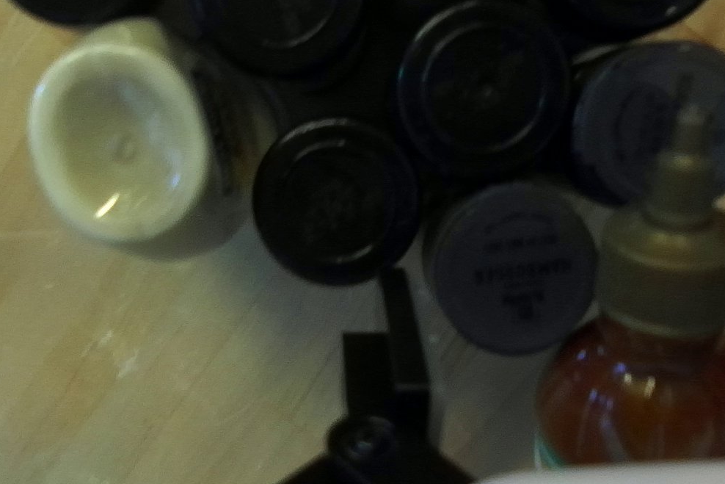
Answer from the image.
Determine whether the jar near (483, 85) is wider than 3 cm.
Yep.
Could you estimate how far the cream bottle near (124, 145) is from the camera?
16.9 cm.
Find the distance between the red sauce bottle near (651, 396) and the camera.
18.5 cm.
